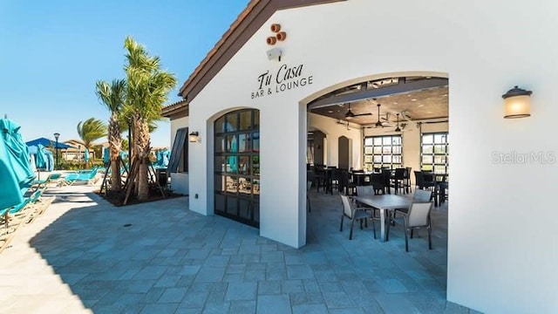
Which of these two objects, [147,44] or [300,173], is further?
[147,44]

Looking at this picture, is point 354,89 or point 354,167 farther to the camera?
point 354,167

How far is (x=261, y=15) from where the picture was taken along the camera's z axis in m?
4.82

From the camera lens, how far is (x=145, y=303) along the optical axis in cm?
263

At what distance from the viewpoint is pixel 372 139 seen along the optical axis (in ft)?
51.0

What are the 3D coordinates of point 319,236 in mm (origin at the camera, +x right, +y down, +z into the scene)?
(837, 1647, 4852)

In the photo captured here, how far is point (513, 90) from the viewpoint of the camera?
2164 millimetres

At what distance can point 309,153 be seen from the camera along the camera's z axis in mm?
15047

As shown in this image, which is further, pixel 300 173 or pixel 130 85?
pixel 130 85

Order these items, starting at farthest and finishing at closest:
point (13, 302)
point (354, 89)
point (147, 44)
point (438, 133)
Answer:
point (438, 133), point (147, 44), point (354, 89), point (13, 302)

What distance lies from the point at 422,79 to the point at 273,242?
4.06 m

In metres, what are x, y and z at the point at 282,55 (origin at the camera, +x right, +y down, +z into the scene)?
(0.08, -1.96, 4.52)

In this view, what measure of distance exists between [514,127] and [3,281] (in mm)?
6263

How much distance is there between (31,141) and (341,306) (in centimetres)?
1766

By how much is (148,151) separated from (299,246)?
692 centimetres

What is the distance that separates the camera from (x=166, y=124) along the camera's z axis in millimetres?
11812

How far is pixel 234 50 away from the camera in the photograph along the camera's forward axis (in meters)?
5.60

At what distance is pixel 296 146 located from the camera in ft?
13.9

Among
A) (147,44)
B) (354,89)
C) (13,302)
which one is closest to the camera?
(13,302)

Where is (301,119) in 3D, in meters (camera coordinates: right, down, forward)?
(0.40, -0.69, 4.27)

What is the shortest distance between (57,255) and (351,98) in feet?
20.8

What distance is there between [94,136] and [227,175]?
21.2m

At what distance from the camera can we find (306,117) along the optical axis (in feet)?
14.4
